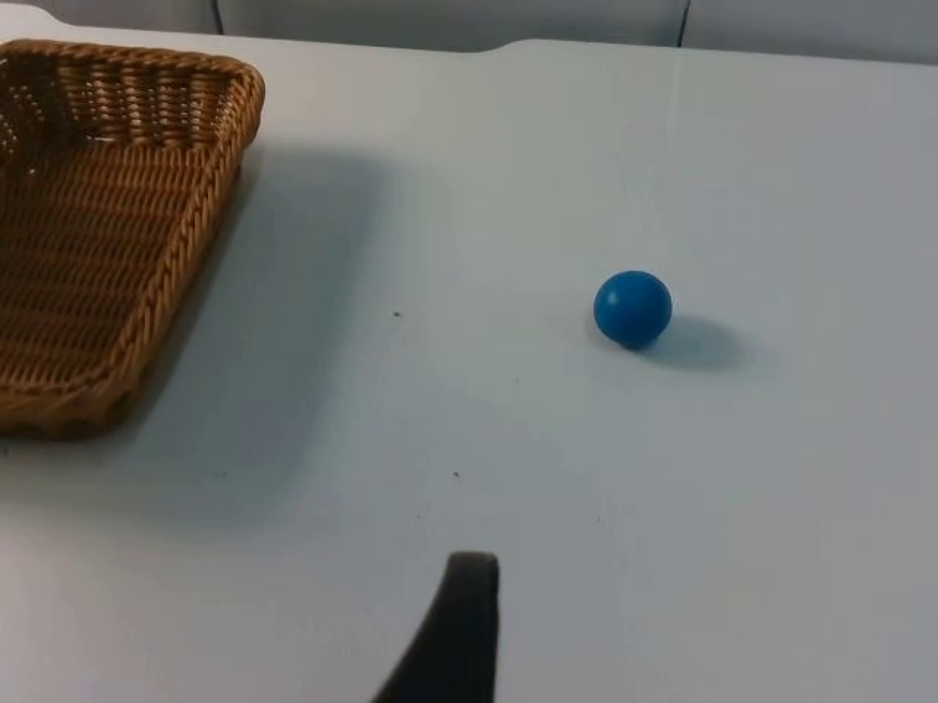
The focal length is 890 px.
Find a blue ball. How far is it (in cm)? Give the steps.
Position in the image: (633, 300)
Edge pixels: (606, 335), (660, 281)
Apparent size = √((660 - 606)² + (335 - 281)²) = 76 px
Real size ≈ 4.2 cm
Distance from the camera = focal length × real size / apparent size = 890 × 4.2 / 76 = 49.2 cm
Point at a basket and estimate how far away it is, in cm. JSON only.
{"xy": [125, 142], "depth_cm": 62.3}
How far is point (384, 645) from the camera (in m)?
0.398
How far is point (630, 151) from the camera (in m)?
0.642
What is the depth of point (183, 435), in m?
0.472
